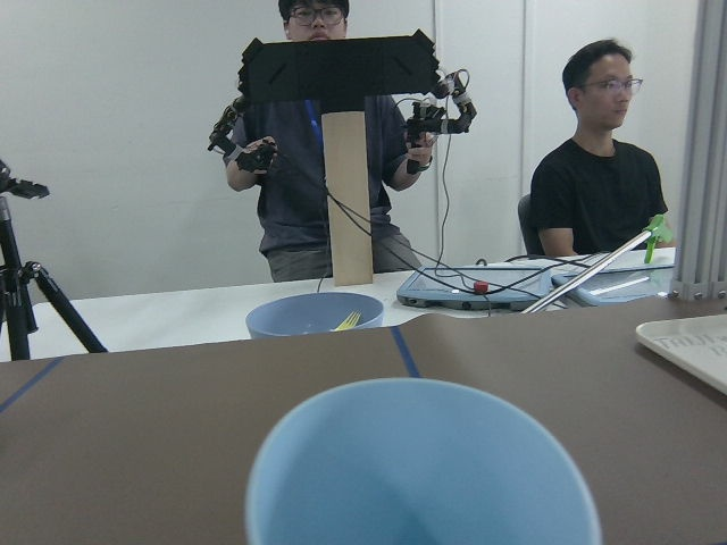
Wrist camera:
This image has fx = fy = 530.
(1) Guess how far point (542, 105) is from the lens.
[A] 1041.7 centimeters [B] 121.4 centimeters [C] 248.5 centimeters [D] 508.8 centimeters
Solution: [C]
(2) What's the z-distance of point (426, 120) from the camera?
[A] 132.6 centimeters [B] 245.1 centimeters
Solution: [A]
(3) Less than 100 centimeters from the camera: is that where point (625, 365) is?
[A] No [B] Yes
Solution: [B]
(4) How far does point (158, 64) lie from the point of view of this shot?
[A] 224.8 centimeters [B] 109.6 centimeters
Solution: [A]
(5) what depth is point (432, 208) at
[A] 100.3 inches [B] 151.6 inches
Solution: [A]
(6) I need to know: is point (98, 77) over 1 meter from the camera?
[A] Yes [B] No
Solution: [A]
